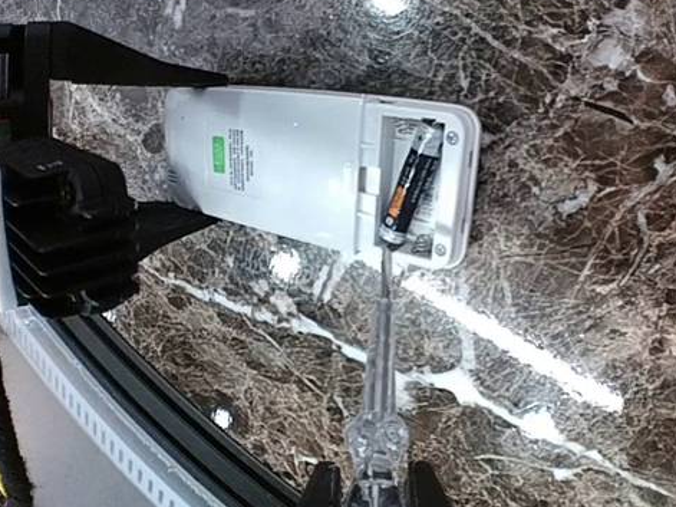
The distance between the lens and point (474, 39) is 15.3 centimetres.
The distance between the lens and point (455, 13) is 15.4 centimetres.
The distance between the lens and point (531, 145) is 15.2 centimetres.
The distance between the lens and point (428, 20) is 15.9 centimetres.
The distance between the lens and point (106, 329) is 29.9 centimetres.
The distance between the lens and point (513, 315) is 16.8 centimetres.
